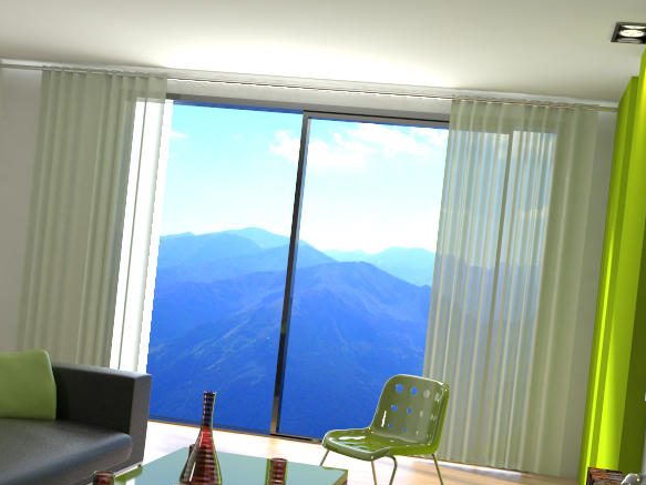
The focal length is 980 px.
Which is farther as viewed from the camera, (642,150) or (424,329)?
(424,329)

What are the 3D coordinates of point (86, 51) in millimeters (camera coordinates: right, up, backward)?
(-1671, 1347, -7105)

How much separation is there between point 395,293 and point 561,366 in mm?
6656

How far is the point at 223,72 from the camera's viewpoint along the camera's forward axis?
732cm

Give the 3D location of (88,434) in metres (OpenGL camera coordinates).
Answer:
(-1.12, -0.92, -4.70)

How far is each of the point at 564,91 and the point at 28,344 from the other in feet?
14.3

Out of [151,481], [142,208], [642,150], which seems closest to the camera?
[151,481]

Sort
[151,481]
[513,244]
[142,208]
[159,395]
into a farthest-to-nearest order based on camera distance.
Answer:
[159,395] > [142,208] > [513,244] > [151,481]

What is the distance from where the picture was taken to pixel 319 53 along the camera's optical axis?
6.34 meters

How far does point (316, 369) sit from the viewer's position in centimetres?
1342

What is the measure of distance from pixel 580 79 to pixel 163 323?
8.17 metres

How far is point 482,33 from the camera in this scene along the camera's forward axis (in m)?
5.40

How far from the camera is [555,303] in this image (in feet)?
22.1

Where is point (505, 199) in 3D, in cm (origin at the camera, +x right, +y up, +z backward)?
(128, 30, -686)

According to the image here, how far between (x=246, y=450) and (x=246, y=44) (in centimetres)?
268

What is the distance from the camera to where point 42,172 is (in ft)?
24.8

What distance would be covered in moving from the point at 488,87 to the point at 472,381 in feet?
6.68

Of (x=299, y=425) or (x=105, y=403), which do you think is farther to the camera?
(x=299, y=425)

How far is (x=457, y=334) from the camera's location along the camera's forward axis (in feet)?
22.6

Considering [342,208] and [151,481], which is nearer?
[151,481]

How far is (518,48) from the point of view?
562cm

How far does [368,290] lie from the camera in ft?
43.9

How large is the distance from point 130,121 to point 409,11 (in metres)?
3.02
